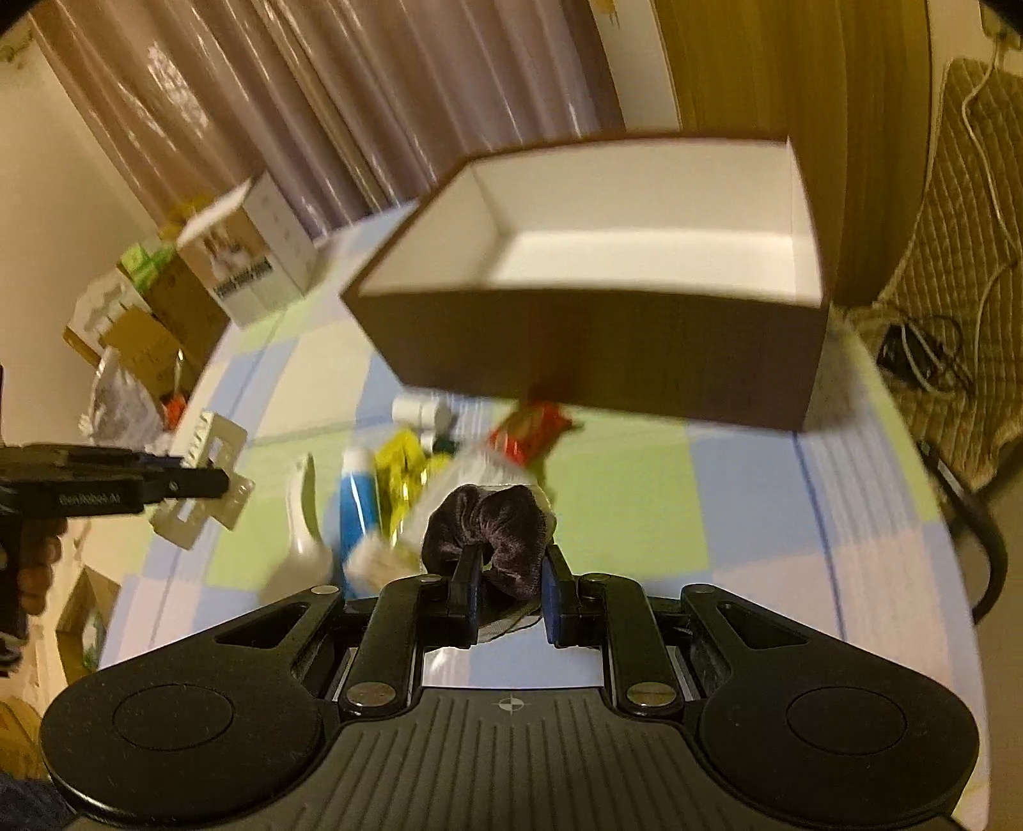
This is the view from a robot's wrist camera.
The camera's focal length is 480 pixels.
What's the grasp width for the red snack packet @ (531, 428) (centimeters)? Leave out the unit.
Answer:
3.6
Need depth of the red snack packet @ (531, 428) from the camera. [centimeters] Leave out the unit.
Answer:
33.4
